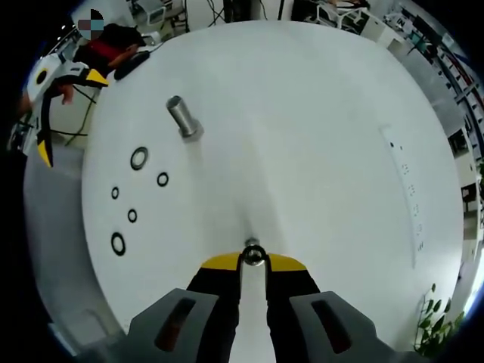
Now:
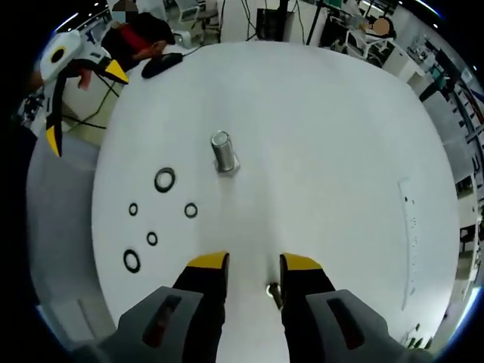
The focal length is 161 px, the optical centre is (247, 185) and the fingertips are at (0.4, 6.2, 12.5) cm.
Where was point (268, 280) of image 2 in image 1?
[246, 236]
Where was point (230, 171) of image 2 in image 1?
[194, 134]
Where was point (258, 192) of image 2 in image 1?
[225, 149]
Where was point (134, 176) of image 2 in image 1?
[114, 163]
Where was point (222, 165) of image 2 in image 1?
[185, 131]
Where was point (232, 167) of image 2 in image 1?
[195, 130]
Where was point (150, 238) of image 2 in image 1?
[131, 215]
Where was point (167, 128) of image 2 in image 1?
[139, 114]
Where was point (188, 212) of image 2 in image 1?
[160, 182]
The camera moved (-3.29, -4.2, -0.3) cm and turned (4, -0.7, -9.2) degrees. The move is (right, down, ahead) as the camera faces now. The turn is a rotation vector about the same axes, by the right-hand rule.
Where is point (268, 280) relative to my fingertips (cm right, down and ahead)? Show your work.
Same point in image 1: (246, 236)
Lens distortion: too large to triangulate
Estimated depth: about 16.5 cm
Right of the camera: about 2.4 cm
Down from the camera: about 11.4 cm
Offset = (right, down, depth) - fingertips = (2.4, 11.4, 16.5) - (0.4, 6.2, 12.5) = (2.0, 5.2, 4.0) cm
Between the fingers? no
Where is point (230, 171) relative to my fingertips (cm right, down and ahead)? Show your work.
Same point in image 1: (194, 134)
Lens distortion: too large to triangulate
Estimated depth: about 19.5 cm
Right of the camera = (x - centre x) * depth / focal length = (230 - 247) * 19.5 / 161 = -2.1 cm
Down from the camera = (y - centre y) * depth / focal length = (171 - 185) * 19.5 / 161 = -1.7 cm
Offset = (right, down, depth) - fingertips = (-2.1, -1.7, 19.5) - (0.4, 6.2, 12.5) = (-2.5, -7.9, 7.0) cm
Between the fingers? no
